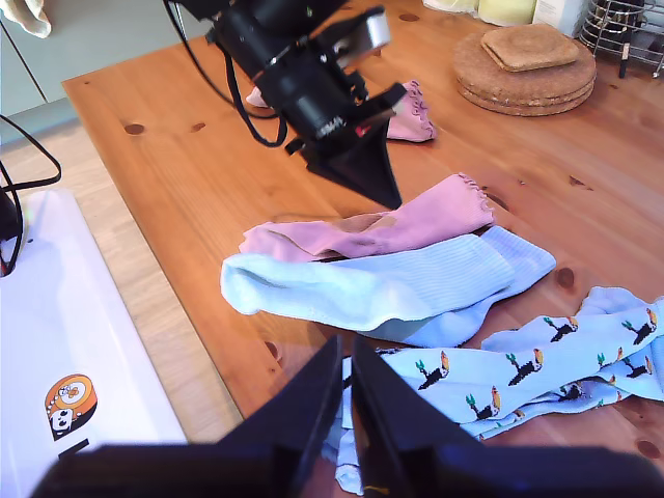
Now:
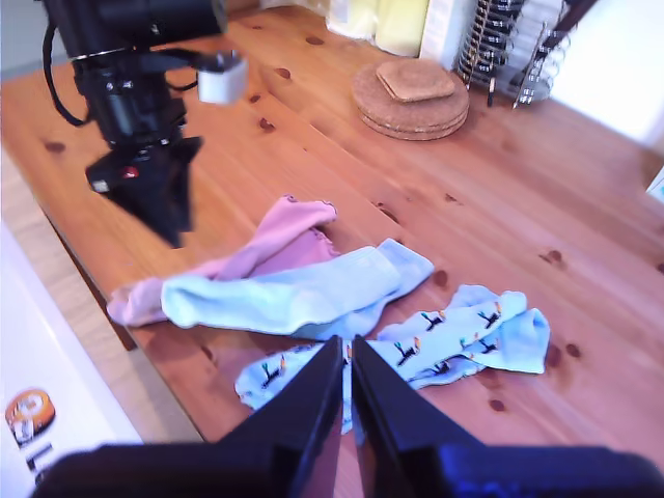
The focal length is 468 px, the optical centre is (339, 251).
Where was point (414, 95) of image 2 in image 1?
[528, 62]
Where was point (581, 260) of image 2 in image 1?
out of view
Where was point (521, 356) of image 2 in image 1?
out of view
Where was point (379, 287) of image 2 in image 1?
[483, 283]
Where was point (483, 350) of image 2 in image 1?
[629, 372]
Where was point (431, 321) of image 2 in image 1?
[557, 328]
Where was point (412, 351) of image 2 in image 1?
[531, 366]
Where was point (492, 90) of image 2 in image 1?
[625, 58]
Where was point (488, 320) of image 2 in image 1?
[636, 332]
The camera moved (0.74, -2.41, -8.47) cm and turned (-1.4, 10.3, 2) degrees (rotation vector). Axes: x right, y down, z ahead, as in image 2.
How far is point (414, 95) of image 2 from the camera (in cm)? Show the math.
Match in image 1: (528, 62)
Lens distortion: small
Corrected for the turn = (528, 62) rotated by (1.4, -10.3, -2) degrees = (431, 54)
Parallax in y = 54 − 95 = -41 px
Pixels from centre = 54 − 251 = -197 px
Depth = (focal length × move down − pixels from centre × move ahead) / parallax = (468 × (-2.41) − (-197) × (-8.47)) / (-41) = (-1127.88 − 1668.59) / (-41) = -2796.47 / (-41) = 68.2 cm
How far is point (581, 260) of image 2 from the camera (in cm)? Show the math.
Match in image 1: out of view, so can't triangulate
Depth ≈ 56.1 cm
